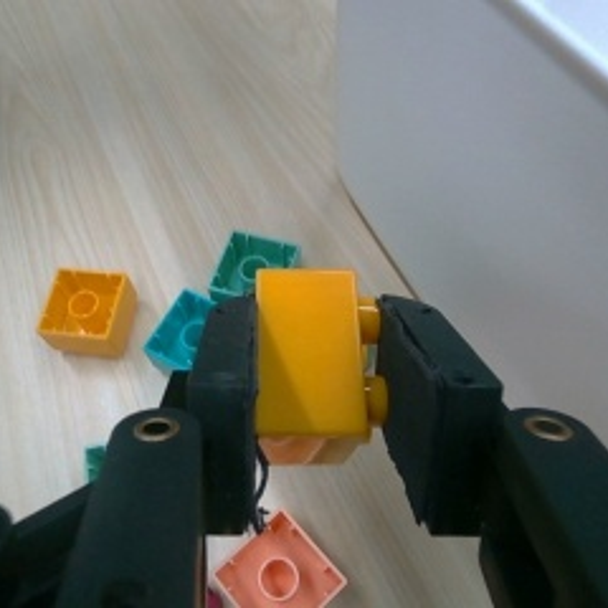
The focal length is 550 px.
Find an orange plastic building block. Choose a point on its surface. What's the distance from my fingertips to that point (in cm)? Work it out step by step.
Where the fingertips would meet: pixel (313, 345), depth ≈ 11.2 cm
Orange plastic building block: pixel (89, 310), depth ≈ 24.0 cm
Ahead = object depth − fingertip depth = 24.0 − 11.2 = 12.8 cm
Right of the fingertips ≈ -8.7 cm
Down from the fingertips ≈ -0.6 cm
Total distance = √(ahead² + right² + down²) = √(12.8² + (-8.7)² + (-0.6)²) = 15.5 cm
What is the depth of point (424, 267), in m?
0.216
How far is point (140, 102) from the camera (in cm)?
32.0
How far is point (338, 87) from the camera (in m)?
0.219
